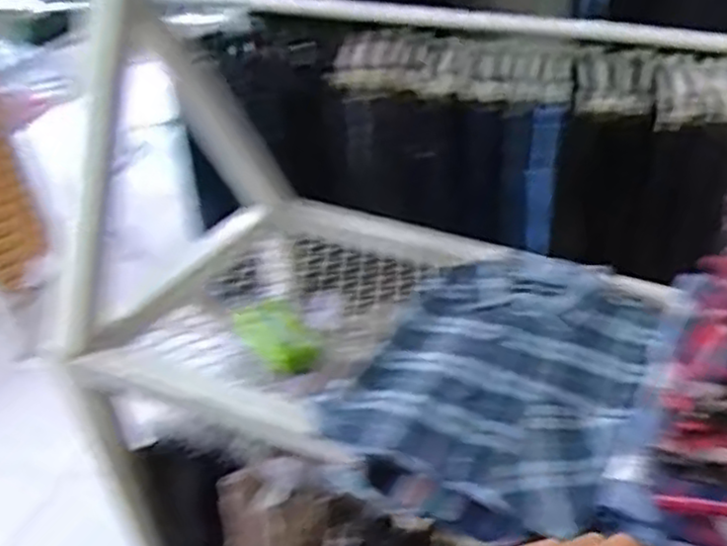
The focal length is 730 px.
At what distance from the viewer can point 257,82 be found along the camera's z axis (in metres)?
1.335

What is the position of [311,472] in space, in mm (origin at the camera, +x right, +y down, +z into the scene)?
(-56, 222, 813)

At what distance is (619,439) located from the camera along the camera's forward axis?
603 mm

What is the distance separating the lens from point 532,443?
0.604 m

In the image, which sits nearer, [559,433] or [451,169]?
[559,433]

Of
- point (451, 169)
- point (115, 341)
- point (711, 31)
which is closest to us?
point (115, 341)

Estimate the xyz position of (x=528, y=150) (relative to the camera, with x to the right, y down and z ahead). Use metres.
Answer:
(0.311, -0.222, 1.368)

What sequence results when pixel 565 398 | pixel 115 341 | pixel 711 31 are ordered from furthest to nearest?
pixel 711 31 > pixel 115 341 > pixel 565 398

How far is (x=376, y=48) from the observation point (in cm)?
152.6

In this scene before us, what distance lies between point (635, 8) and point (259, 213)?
0.969 metres

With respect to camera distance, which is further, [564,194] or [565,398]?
[564,194]

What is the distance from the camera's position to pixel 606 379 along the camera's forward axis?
2.174 feet

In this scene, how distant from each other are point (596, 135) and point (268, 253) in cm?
69.7

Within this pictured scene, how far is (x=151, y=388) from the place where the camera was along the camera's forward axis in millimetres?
815

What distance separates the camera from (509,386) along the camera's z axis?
2.185 feet

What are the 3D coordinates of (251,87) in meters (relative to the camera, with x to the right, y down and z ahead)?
(-0.171, -0.296, 1.333)

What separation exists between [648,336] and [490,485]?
0.889 ft

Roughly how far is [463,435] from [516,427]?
5.0cm

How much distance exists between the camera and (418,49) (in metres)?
1.539

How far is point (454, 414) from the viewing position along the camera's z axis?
2.076 feet

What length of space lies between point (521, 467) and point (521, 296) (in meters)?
0.254

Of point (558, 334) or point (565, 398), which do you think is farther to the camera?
point (558, 334)

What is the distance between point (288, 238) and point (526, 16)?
2.974ft
